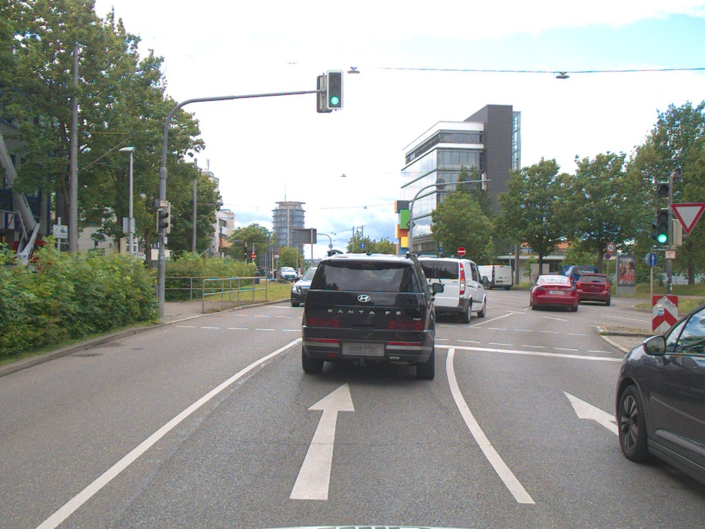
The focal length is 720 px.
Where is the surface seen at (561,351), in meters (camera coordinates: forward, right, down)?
(15.08, 4.35, 1.73)

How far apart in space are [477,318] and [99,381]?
15826mm

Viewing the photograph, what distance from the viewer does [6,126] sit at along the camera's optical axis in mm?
35211

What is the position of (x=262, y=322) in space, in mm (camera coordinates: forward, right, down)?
(19444, -2432, 1493)

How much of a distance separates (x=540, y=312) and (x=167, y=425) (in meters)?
22.7

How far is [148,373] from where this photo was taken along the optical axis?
10387mm

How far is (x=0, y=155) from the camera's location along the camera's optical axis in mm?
30944

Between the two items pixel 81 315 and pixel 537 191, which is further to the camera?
pixel 537 191

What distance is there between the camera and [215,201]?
70438 mm

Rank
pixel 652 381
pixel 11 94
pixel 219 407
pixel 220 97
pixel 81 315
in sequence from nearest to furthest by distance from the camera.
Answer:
pixel 652 381
pixel 219 407
pixel 81 315
pixel 220 97
pixel 11 94

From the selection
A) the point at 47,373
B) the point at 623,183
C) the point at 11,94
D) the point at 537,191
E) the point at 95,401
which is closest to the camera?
the point at 95,401

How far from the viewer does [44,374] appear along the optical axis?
1065cm

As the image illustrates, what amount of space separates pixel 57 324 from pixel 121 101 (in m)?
25.0

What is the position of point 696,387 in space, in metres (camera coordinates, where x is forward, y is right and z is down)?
(5.01, 2.37, 0.81)

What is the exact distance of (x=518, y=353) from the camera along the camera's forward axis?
1429cm

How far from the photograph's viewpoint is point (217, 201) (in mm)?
70640

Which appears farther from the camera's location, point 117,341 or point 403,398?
point 117,341

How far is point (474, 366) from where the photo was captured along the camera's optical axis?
465 inches

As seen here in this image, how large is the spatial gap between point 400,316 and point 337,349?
0.90 meters

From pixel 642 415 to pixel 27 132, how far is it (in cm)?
3369

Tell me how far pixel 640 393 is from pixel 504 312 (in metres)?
21.6

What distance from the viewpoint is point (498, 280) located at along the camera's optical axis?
5859 cm

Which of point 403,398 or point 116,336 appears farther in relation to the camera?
point 116,336
